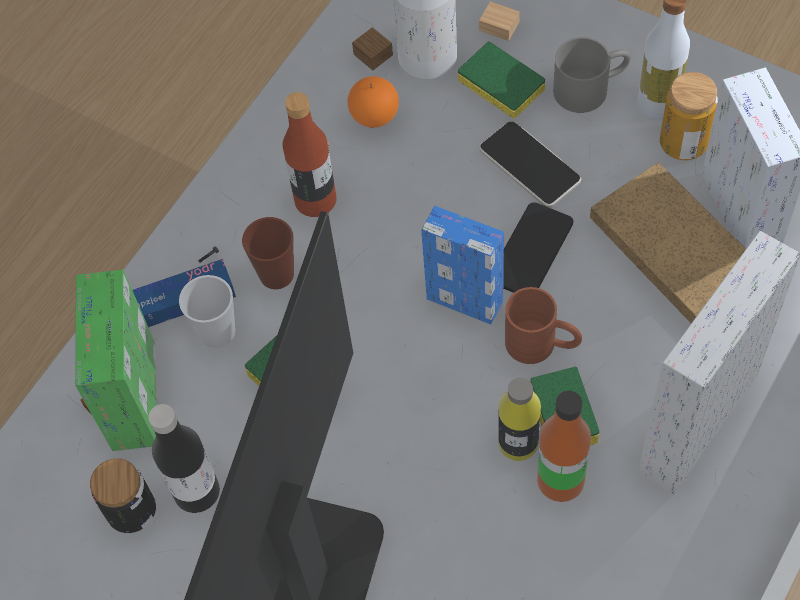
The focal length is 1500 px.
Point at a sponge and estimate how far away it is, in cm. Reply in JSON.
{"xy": [501, 79], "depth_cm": 216.8}
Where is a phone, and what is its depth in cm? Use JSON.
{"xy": [530, 164], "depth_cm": 211.6}
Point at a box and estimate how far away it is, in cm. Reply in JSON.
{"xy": [753, 158], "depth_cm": 188.3}
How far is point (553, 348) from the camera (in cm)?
198.0
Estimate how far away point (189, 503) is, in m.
1.87
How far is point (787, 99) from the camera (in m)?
2.15
